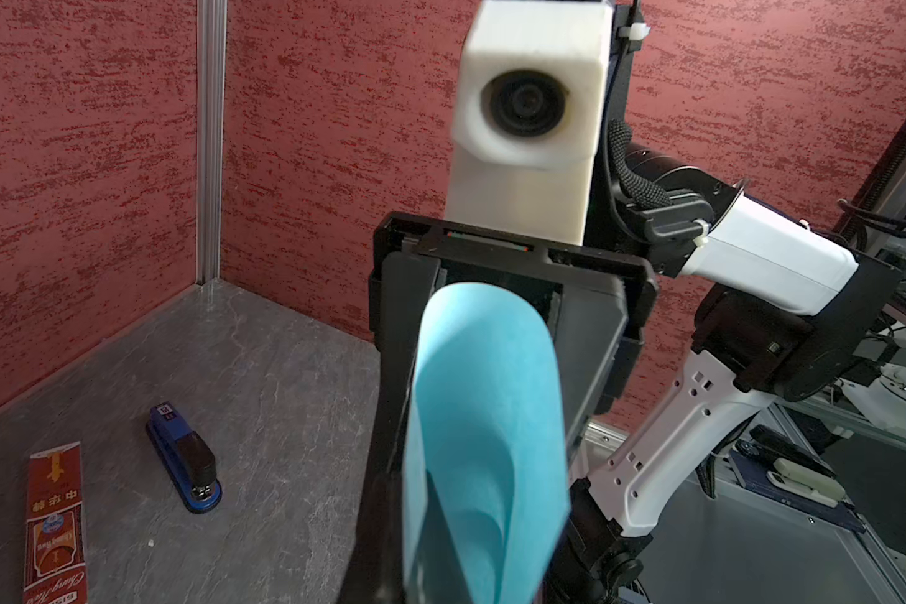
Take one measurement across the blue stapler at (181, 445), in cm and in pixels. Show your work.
Actual size: about 15.0 cm
Edge pixels: (160, 403), (213, 507)
Apparent size = sqrt((213 - 160)^2 + (507 - 403)^2) = 117 px
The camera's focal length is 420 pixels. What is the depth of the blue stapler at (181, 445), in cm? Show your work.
Distance from the camera = focal length * actual size / apparent size = 420 * 15.0 / 117 = 53.8 cm
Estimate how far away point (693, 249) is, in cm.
26.4
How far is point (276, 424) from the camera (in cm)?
63.6
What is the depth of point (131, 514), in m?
0.487
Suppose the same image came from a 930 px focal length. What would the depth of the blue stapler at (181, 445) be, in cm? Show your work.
Distance from the camera = focal length * actual size / apparent size = 930 * 15.0 / 117 = 119.2 cm
